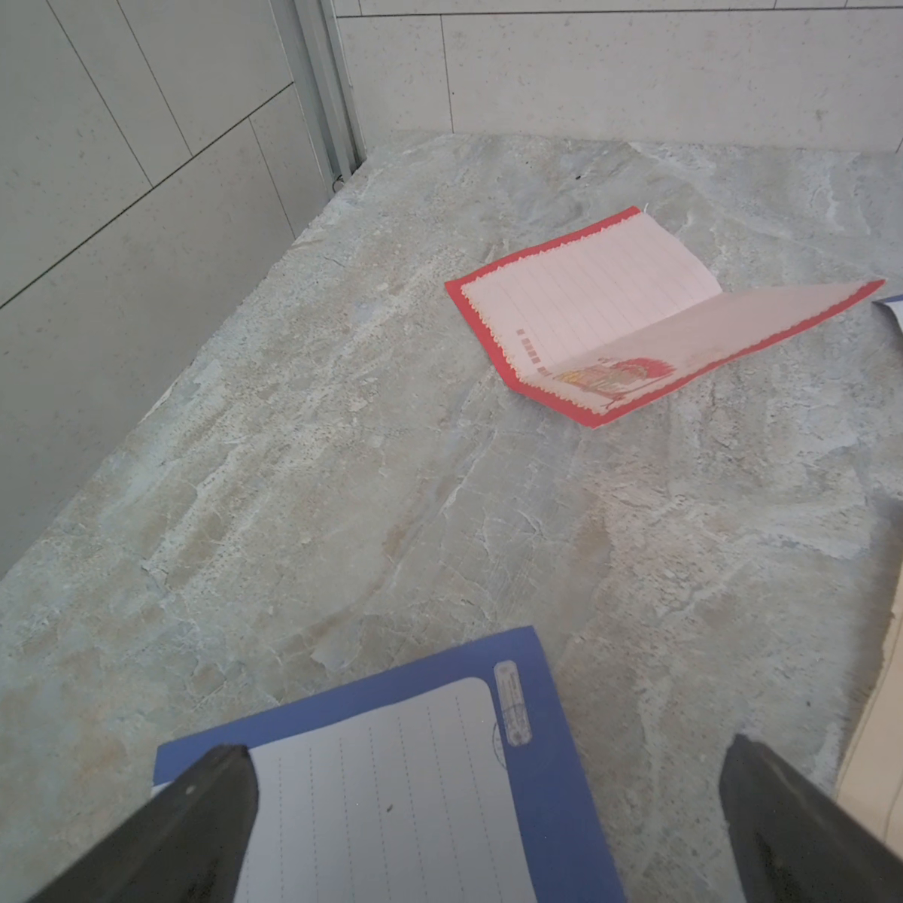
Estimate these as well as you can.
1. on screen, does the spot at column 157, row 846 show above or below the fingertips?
below
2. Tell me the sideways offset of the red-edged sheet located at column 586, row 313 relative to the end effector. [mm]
47 mm to the right
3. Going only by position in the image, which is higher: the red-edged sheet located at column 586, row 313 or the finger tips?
the red-edged sheet located at column 586, row 313
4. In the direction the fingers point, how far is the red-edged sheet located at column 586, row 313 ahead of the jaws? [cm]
19.5 cm
